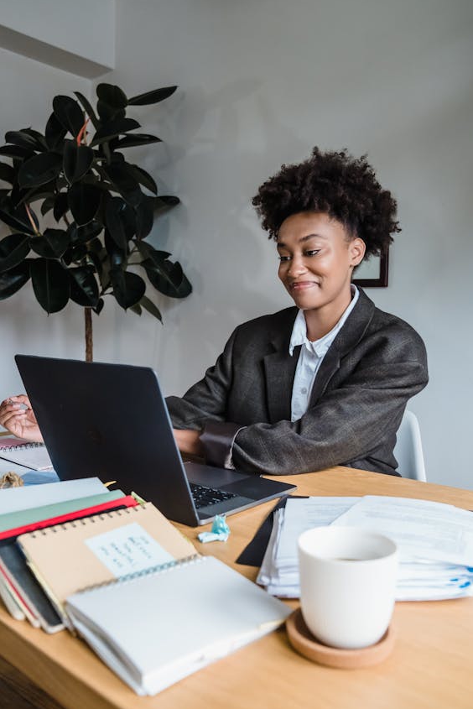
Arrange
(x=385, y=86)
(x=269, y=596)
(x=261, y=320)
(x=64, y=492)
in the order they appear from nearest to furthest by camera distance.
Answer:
(x=269, y=596), (x=64, y=492), (x=261, y=320), (x=385, y=86)

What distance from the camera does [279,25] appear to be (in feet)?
8.73

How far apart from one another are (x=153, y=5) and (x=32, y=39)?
0.68 meters

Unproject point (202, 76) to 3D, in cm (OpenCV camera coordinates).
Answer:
(-17, -139, 299)

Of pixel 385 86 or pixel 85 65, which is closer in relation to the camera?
pixel 385 86

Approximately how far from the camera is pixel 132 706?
47cm

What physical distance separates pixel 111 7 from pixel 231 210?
5.12ft

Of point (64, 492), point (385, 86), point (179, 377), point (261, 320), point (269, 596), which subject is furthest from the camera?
point (179, 377)

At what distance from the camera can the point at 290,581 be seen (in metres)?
0.64

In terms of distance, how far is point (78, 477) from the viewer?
1013mm

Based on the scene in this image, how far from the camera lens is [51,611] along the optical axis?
598 mm

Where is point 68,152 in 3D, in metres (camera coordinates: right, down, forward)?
(-0.69, -0.83, 2.46)

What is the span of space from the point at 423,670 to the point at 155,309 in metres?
2.57

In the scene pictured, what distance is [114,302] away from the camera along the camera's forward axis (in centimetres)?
353

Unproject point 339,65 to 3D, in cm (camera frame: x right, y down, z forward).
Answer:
(42, -118, 246)

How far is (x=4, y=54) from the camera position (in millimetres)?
3203

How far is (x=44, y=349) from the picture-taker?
3517 millimetres

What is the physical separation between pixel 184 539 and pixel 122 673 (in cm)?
21

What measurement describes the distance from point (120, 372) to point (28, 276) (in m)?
2.19

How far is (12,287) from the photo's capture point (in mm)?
2714

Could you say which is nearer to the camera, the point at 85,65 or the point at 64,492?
the point at 64,492

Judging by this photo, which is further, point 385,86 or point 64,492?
point 385,86

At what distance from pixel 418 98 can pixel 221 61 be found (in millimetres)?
1106
